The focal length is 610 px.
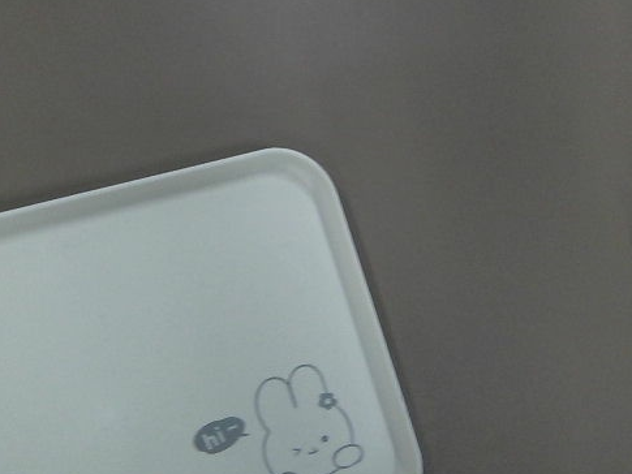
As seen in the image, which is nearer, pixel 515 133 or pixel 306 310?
pixel 306 310

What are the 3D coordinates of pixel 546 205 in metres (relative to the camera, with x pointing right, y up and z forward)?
(0.154, 0.022, 0.413)

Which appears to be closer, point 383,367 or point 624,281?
point 383,367

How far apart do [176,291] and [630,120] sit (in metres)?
0.35

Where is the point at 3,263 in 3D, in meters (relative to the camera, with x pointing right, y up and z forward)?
(-0.154, -0.013, 0.291)

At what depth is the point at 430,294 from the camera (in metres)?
0.38

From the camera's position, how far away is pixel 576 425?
15.97 inches

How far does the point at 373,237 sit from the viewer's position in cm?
36.6

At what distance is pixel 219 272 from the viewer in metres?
0.33

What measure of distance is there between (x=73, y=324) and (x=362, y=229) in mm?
170

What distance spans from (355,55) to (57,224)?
7.87 inches

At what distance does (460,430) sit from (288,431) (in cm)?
11.1

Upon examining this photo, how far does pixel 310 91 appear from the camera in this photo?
1.179 feet

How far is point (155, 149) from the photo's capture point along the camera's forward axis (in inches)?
12.76

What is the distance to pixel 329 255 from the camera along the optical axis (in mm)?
353

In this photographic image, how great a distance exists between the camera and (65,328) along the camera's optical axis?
299 mm

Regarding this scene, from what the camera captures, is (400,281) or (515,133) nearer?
(400,281)

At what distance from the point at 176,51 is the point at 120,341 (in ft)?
0.53

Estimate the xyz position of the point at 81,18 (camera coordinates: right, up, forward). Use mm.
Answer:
(-125, 117, 316)

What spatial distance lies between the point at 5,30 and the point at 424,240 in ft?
0.86

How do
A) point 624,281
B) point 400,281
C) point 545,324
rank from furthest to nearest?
point 624,281
point 545,324
point 400,281

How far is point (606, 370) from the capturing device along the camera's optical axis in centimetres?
41.8

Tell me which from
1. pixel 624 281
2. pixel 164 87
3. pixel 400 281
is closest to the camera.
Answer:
pixel 164 87
